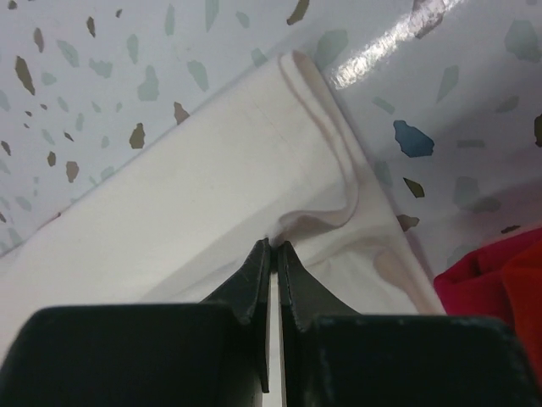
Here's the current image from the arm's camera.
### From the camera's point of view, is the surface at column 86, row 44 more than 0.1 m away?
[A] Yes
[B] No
A

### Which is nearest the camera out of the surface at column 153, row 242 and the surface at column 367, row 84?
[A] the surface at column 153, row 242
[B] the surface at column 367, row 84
B

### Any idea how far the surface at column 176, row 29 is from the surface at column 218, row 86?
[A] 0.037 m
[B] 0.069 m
A

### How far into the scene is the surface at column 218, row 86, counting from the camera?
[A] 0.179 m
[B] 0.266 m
A

